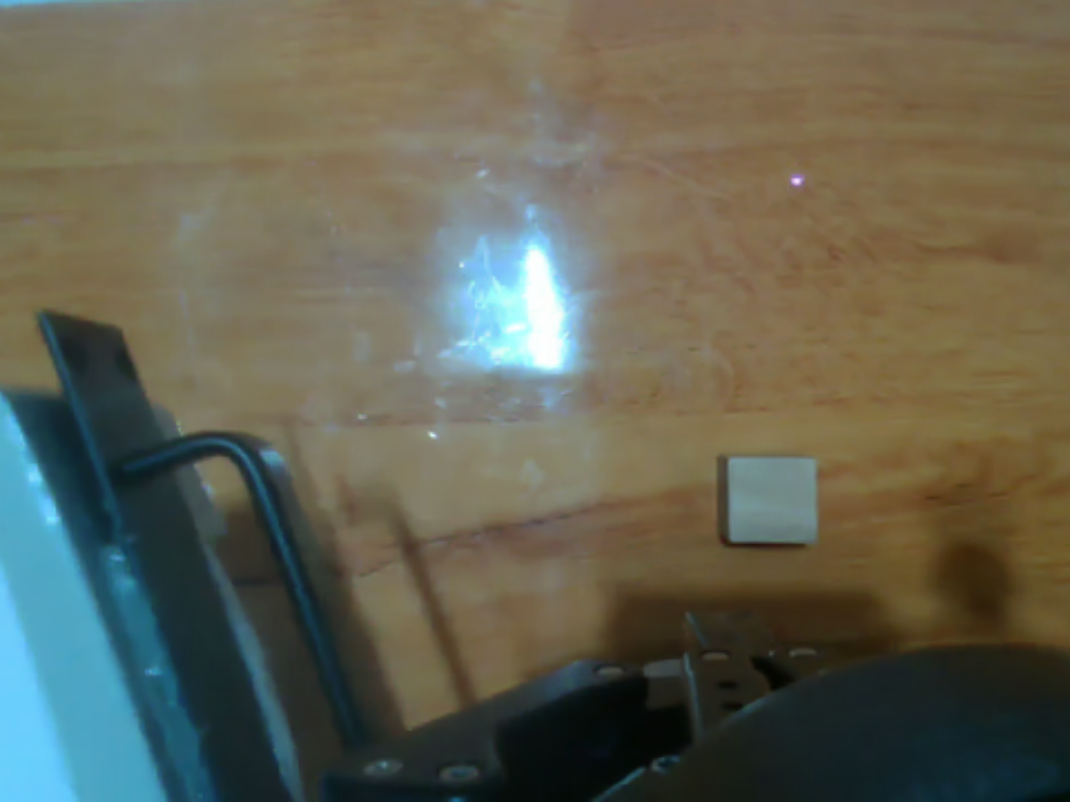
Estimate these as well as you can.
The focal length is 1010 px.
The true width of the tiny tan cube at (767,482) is 3.3cm.
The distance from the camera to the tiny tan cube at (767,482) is 34.6cm.
